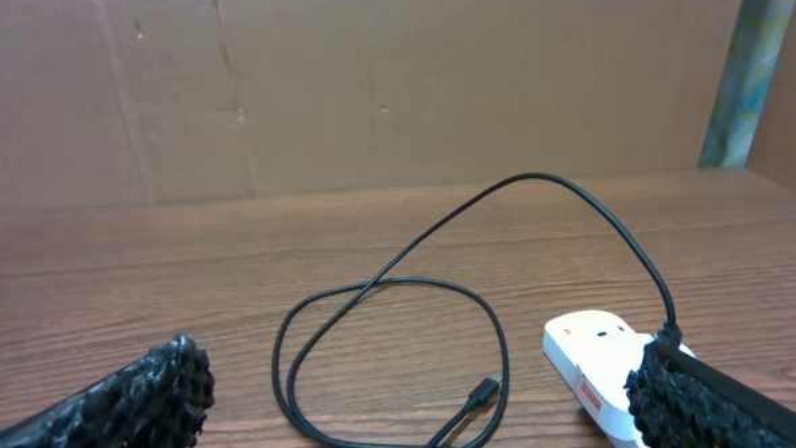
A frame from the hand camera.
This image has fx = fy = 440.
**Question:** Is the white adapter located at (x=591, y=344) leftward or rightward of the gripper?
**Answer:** Right.

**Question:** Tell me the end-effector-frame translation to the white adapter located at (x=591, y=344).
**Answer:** Right by 11.8 centimetres, down by 15.3 centimetres, forward by 17.4 centimetres.

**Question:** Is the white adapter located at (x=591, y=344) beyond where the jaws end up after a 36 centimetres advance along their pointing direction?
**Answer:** Nope.

